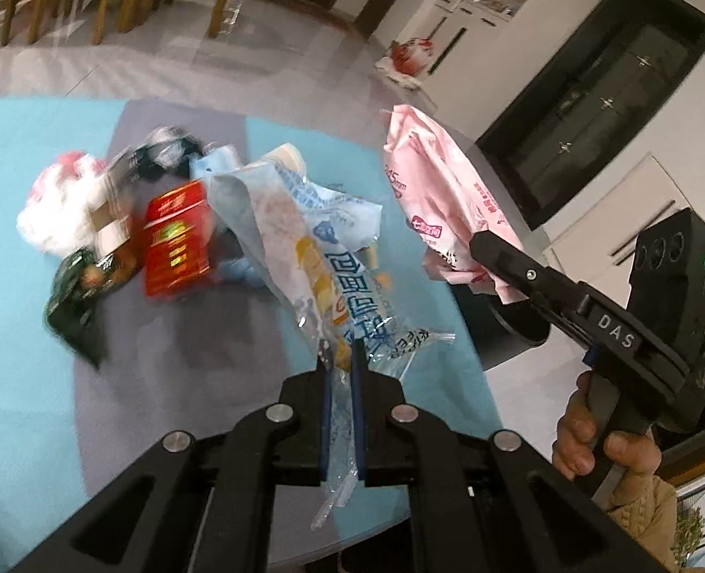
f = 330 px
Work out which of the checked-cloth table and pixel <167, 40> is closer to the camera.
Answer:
I don't see the checked-cloth table anywhere in the frame.
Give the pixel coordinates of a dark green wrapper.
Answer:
<77, 297>
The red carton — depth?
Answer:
21.8 centimeters
